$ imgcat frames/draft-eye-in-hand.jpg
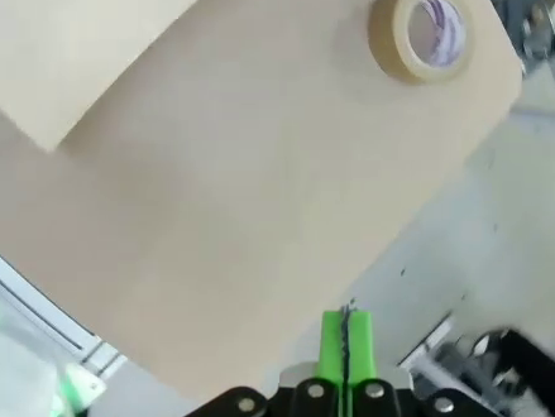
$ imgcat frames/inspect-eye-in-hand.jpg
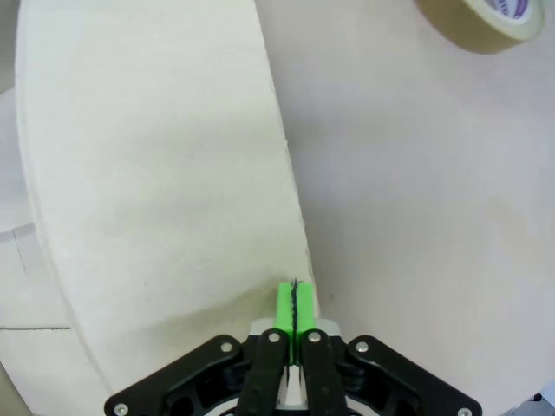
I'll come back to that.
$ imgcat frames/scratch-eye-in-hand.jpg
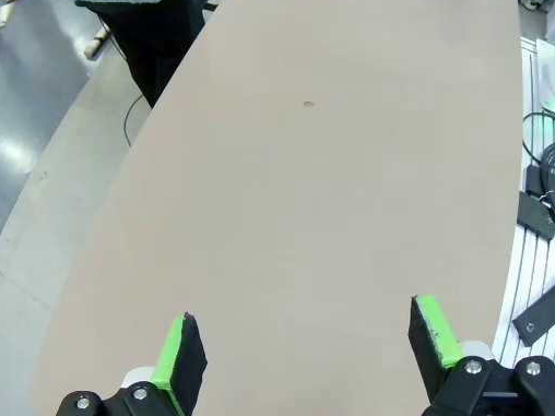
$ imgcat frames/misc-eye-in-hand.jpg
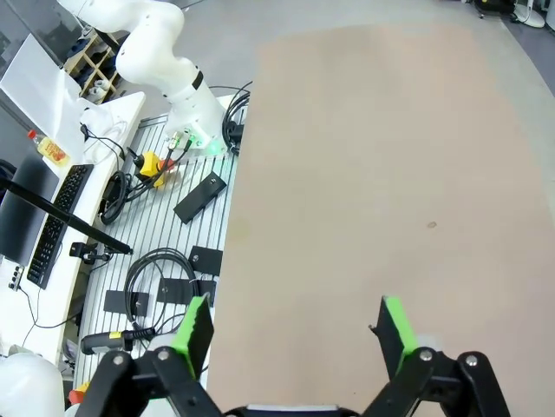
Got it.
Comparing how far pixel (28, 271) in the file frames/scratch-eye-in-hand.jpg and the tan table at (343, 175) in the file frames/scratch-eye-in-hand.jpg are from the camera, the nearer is the tan table at (343, 175) in the file frames/scratch-eye-in-hand.jpg.
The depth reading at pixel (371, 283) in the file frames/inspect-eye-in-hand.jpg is 22 centimeters.
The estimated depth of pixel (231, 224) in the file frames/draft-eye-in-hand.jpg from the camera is 45 centimeters.
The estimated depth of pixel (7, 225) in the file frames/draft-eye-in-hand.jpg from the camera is 36 centimeters.
